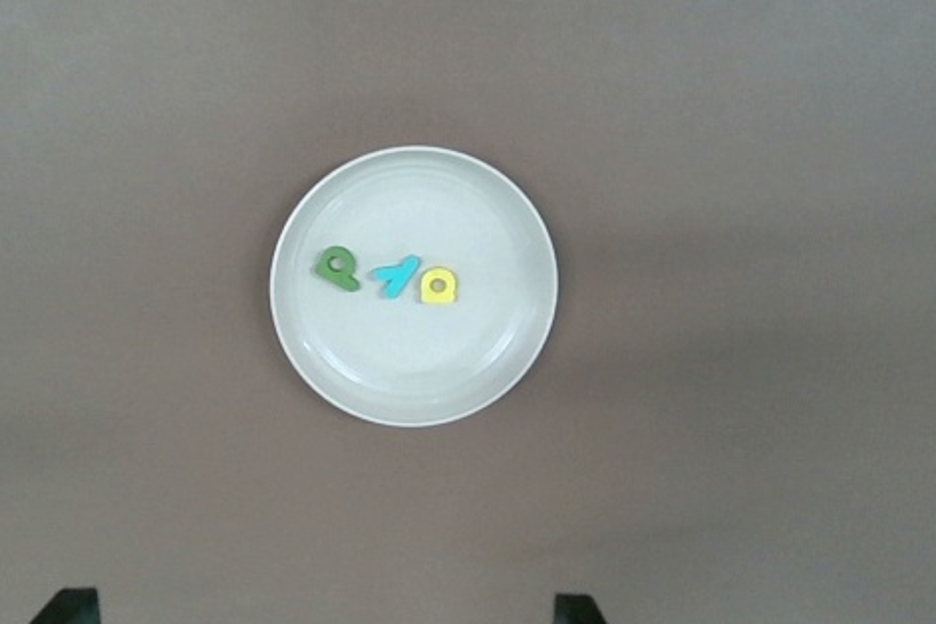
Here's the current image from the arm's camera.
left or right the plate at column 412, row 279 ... Right
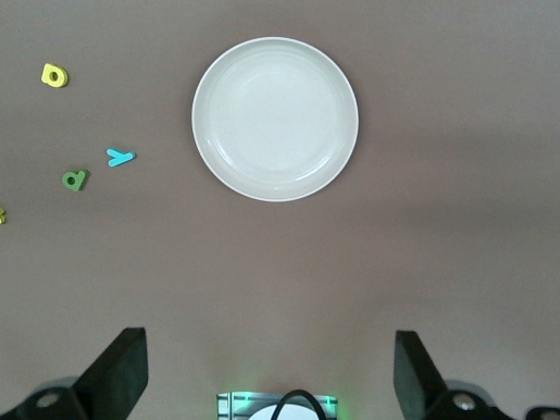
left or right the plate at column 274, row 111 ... Left
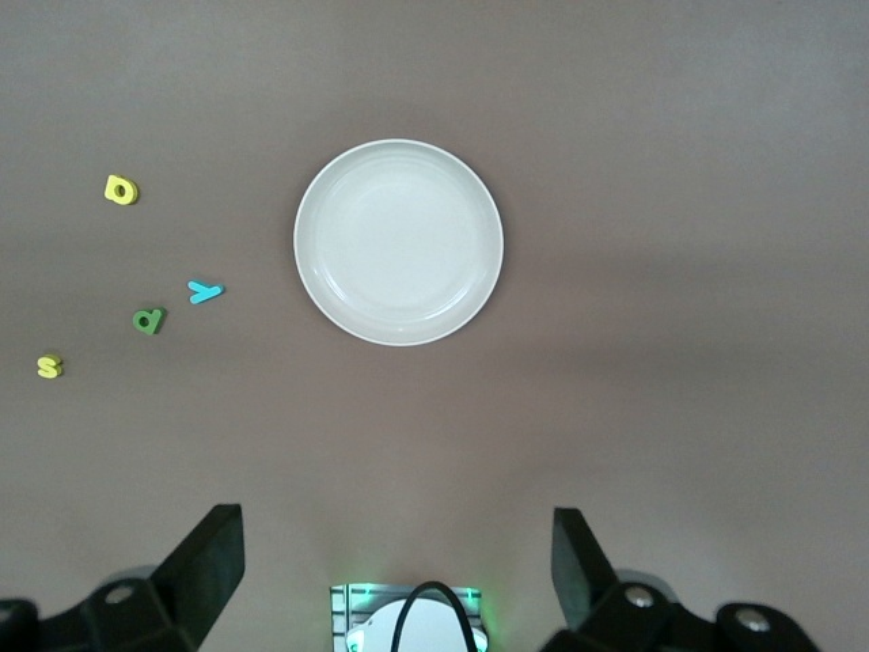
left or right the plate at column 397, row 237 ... Left
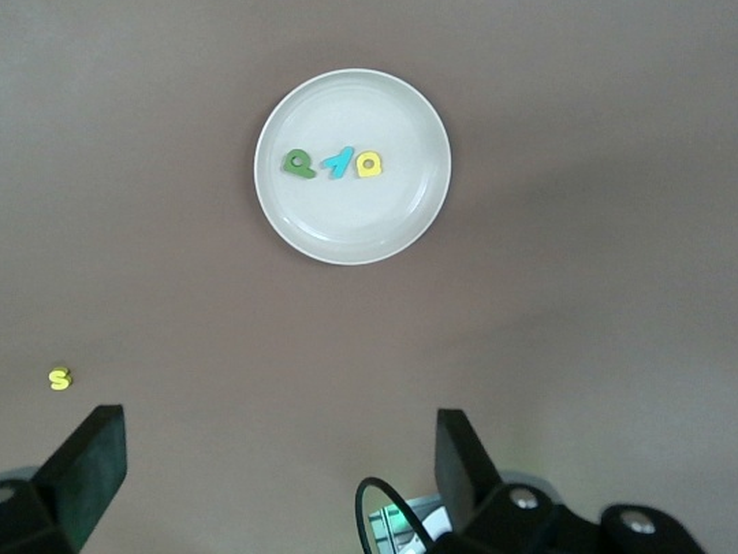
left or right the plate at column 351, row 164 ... Right
